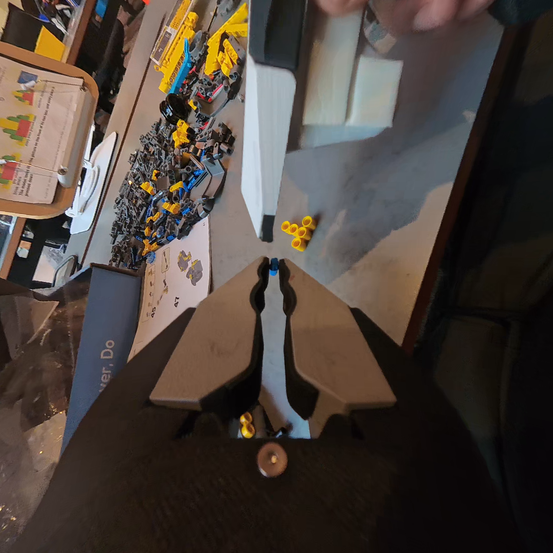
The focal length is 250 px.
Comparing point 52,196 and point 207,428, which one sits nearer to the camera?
point 207,428

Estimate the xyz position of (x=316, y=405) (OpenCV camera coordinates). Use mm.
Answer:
(11, 36, 68)

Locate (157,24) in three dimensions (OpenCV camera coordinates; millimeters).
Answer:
(-249, -522, 541)

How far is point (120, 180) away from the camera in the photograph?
18.43 inches

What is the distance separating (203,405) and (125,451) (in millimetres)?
18

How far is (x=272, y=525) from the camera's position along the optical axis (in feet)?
0.132

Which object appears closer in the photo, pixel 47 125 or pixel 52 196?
pixel 52 196

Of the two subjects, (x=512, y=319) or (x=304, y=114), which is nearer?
(x=304, y=114)

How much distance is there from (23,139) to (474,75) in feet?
2.005

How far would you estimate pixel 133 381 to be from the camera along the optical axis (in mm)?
68

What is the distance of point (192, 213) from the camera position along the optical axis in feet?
0.910

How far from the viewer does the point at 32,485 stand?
0.234 metres

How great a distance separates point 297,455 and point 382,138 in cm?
17.7

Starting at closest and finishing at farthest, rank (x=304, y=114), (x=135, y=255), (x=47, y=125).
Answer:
(x=304, y=114), (x=135, y=255), (x=47, y=125)

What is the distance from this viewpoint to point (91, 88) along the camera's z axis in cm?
50.5

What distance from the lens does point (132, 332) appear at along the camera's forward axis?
29.5cm

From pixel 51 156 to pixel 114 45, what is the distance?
189.3cm

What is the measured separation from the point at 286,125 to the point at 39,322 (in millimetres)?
319

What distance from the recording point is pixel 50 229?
1613mm

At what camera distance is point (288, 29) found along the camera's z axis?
0.252 feet

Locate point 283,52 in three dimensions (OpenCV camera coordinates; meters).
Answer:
(0.002, -0.068, 0.079)

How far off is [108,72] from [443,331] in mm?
2340

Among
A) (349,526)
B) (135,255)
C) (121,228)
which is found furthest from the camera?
(121,228)
